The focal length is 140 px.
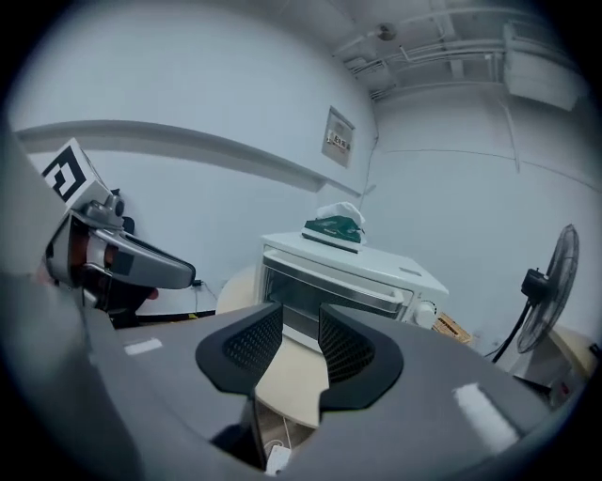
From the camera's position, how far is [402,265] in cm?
29.0

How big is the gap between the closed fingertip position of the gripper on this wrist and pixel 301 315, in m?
0.302

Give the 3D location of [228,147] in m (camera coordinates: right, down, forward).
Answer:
(-0.526, -0.639, 0.852)

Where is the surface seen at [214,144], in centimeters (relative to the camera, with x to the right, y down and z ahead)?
(-60.7, -64.6, 80.1)

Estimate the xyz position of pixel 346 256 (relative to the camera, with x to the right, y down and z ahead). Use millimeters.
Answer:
(97, 43, 298)

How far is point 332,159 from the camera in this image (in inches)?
51.49

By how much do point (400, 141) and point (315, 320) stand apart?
6.961 ft

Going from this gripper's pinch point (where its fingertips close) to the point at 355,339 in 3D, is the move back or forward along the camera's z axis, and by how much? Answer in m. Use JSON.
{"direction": "back", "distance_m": 0.045}

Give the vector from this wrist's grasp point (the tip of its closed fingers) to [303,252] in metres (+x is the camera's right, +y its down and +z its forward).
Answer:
(0.010, -0.020, 0.183)

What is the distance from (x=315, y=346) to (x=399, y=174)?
6.133ft

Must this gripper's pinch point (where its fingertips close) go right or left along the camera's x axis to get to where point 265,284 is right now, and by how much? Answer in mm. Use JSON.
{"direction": "left", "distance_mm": 89}

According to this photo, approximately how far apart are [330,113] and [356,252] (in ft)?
5.124

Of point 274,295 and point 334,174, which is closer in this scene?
point 274,295

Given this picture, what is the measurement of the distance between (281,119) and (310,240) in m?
1.052

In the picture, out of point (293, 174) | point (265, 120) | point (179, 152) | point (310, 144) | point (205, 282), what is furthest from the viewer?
point (293, 174)

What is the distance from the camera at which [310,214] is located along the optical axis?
1476 mm

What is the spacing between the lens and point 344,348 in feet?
0.221

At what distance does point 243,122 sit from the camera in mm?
752

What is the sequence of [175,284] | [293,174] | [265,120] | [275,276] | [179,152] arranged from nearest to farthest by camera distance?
[175,284] < [275,276] < [179,152] < [265,120] < [293,174]

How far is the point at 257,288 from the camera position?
35.7 centimetres

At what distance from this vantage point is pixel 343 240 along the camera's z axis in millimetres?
332

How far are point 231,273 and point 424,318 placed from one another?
4.121ft

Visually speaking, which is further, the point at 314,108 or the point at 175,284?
the point at 314,108

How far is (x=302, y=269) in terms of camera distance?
10.07 inches

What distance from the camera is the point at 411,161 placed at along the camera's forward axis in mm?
1293

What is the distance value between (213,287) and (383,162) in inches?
91.15
